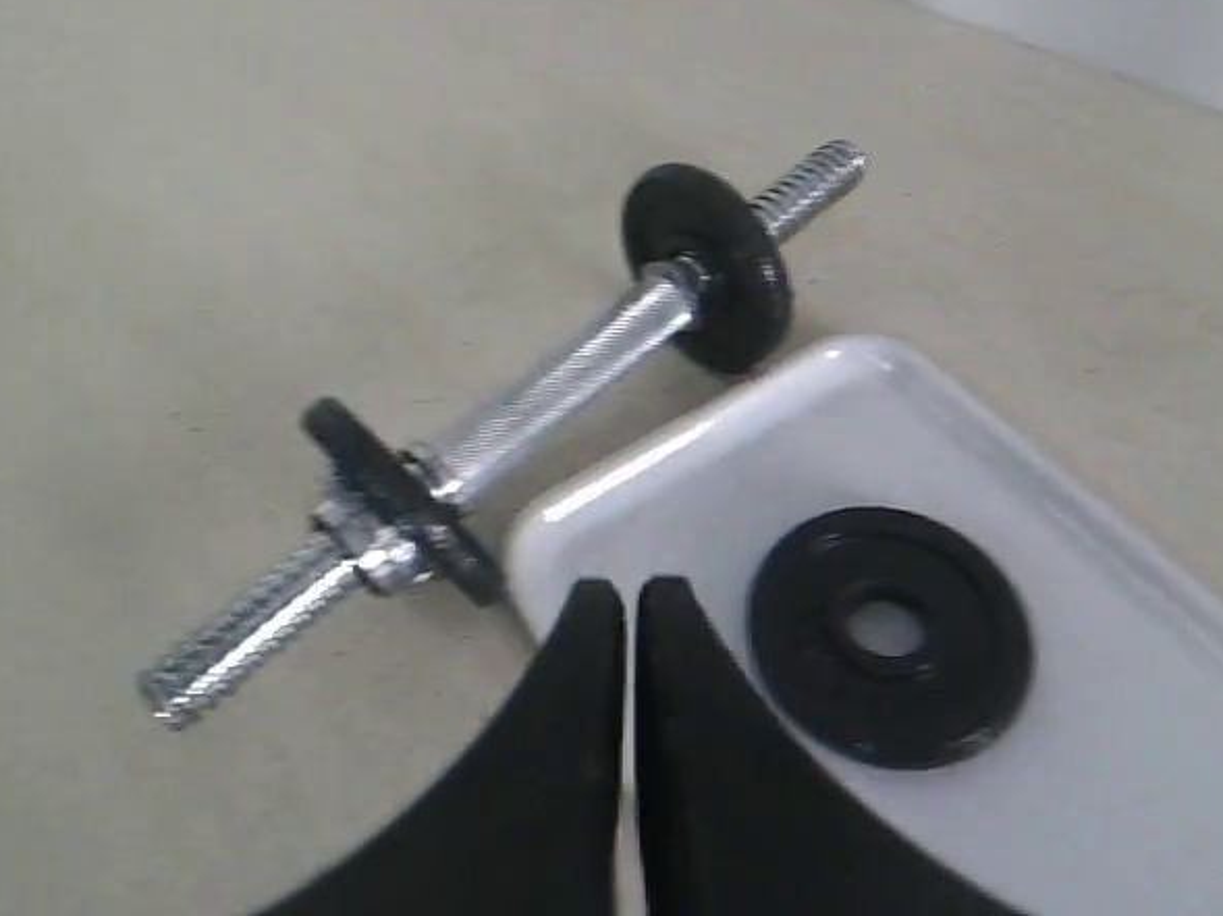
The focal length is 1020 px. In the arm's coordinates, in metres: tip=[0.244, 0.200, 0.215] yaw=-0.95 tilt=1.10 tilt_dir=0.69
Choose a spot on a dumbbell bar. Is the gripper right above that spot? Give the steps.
Dumbbell bar: at (713, 293)
Where the gripper would land: below the image
Offset right in the image ≈ 0.012 m
Offset up in the image ≈ 0.245 m
Image right, in the arm's axes = (cos(yaw), sin(yaw)) = (cos(-0.95), sin(-0.95)) = (0.582, -0.813)
Image up, in the arm's axes = (-sin(yaw), cos(yaw)) = (0.813, 0.582)
Move = offset right × image right + offset up × image up = 0.012 × (0.582, -0.813) + 0.245 × (0.813, 0.582) = (0.206, 0.133) m
New position = tip + move = (0.244, 0.200) + (0.206, 0.133) = (0.450, 0.333) m
Length of the move = √(0.206² + 0.133²) = 0.245 m
Lined up (within 0.02 m)? 0.245 ≥ 0.02, so no
